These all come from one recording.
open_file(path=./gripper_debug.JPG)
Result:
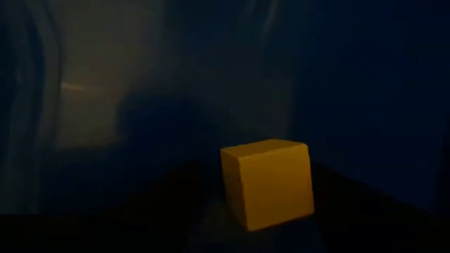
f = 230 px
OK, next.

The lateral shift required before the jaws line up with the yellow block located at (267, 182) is 6 millimeters right.
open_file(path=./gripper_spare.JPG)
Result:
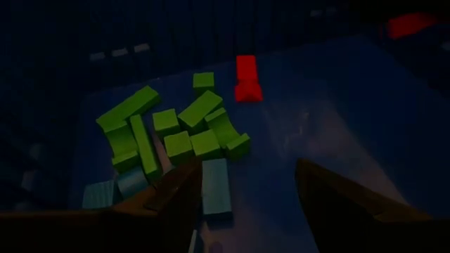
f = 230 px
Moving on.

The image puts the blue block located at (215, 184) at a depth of 237 millimeters.
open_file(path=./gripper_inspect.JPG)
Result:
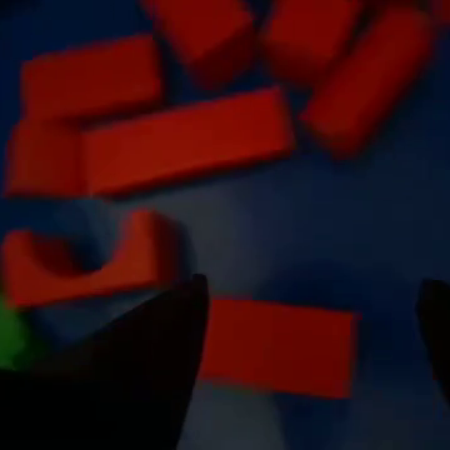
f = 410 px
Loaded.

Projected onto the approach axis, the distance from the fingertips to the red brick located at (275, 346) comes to 26 millimeters.
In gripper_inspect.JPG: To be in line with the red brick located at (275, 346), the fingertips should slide 8 millimeters left.
